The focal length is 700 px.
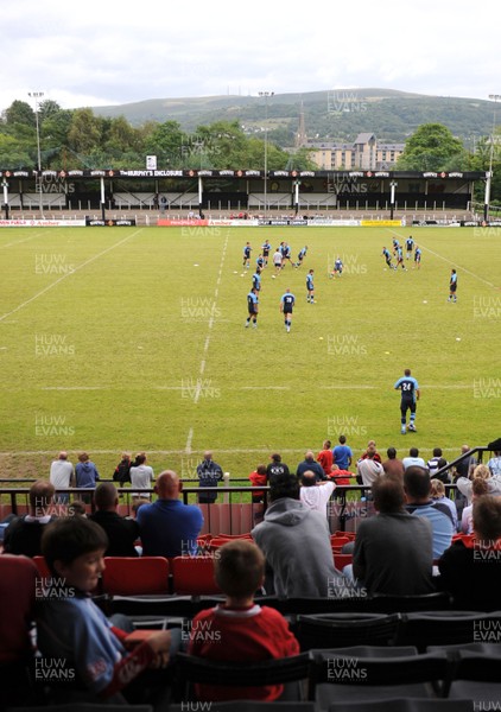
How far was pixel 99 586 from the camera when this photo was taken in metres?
5.68

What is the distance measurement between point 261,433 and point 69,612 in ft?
36.0

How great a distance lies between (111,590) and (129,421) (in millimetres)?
9459

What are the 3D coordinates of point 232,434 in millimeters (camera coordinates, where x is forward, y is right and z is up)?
(14383, -376, -1611)

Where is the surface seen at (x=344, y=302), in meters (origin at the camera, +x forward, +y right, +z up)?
(28.12, 3.77, 2.16)

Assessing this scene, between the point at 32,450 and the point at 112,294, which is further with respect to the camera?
the point at 112,294

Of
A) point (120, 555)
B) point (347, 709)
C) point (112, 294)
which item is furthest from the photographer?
point (112, 294)

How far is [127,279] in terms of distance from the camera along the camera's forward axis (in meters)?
33.8

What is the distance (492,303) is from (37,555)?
2555 cm

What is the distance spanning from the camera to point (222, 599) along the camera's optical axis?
443 centimetres

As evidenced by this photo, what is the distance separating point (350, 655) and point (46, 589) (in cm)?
172

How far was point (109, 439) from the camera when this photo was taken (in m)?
14.0

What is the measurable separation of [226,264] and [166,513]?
112ft

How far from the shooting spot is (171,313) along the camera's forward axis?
26.0 metres

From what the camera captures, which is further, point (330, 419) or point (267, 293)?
point (267, 293)

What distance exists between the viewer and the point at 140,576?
5.56 meters

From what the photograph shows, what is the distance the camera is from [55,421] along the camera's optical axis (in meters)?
15.0

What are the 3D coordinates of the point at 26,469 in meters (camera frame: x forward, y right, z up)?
(12.65, -4.02, -2.03)

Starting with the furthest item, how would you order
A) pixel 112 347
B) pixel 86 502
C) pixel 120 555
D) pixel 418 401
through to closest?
pixel 112 347, pixel 418 401, pixel 86 502, pixel 120 555

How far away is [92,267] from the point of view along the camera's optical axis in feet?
124

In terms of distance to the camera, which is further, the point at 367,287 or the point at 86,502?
the point at 367,287

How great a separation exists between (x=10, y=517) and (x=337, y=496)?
412 cm

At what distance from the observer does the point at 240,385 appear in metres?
17.4
